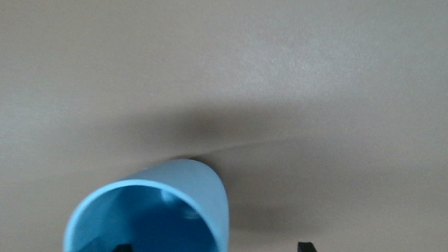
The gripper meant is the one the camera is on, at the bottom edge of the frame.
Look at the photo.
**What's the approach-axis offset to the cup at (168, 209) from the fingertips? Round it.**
8 centimeters

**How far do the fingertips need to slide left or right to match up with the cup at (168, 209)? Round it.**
left: 4 centimeters

